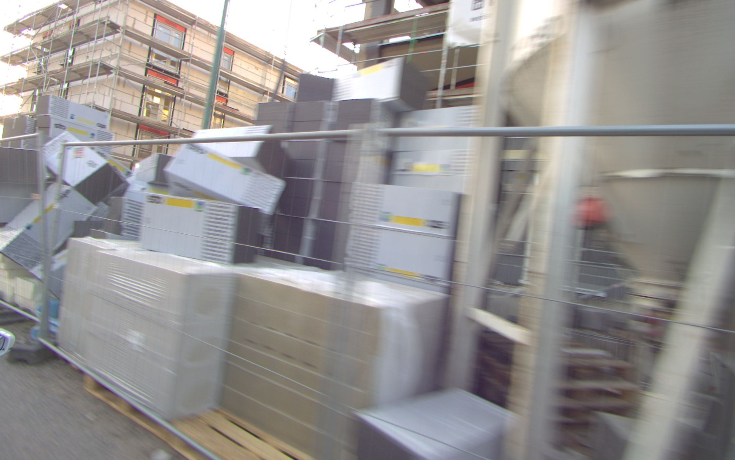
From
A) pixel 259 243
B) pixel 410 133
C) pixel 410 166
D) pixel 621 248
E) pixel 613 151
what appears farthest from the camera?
pixel 410 166

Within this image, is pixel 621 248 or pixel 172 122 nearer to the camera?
pixel 621 248

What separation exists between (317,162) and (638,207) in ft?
9.34

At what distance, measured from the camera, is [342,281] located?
3244 mm

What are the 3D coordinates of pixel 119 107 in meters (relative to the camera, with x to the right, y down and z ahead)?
(-12.86, -6.55, 19.43)

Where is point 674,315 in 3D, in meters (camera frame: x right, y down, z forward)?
(1.99, 0.47, 2.46)

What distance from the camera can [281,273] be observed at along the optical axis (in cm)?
319

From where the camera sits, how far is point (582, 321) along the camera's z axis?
7.99 ft

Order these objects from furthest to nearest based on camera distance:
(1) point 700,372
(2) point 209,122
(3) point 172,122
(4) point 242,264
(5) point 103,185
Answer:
(3) point 172,122 > (1) point 700,372 > (2) point 209,122 > (5) point 103,185 > (4) point 242,264

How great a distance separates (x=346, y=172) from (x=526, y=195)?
1.77m

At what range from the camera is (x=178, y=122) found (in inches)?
840

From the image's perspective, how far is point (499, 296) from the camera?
771cm

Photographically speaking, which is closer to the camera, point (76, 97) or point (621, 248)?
point (621, 248)

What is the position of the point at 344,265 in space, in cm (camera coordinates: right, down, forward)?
(-25, 25, 390)

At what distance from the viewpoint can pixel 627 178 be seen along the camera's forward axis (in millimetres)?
2364

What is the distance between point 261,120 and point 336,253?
1.78 metres

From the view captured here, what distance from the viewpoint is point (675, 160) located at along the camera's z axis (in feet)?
7.23

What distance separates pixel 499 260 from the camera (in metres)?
3.48

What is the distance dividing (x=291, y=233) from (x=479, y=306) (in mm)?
2138

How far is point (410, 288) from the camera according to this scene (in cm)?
339

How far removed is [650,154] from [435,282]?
5.71 feet

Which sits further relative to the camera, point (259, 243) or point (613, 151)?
point (259, 243)

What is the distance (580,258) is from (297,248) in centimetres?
291
